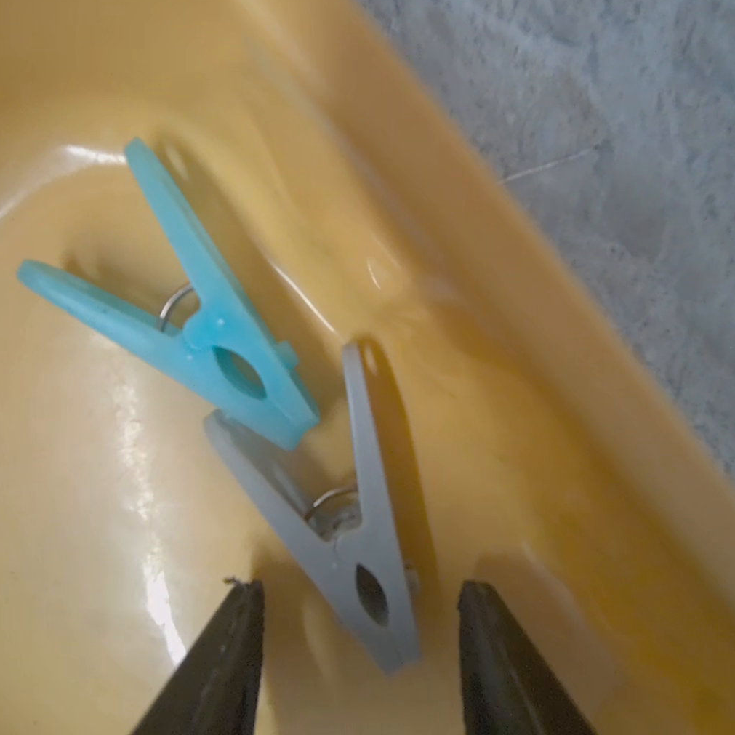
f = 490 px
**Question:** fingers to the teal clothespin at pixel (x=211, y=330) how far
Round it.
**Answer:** 6 cm.

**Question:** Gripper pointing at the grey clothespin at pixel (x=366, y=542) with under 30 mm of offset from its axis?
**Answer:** Yes.

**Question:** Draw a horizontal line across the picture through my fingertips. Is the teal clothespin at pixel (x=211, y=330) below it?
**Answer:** No.

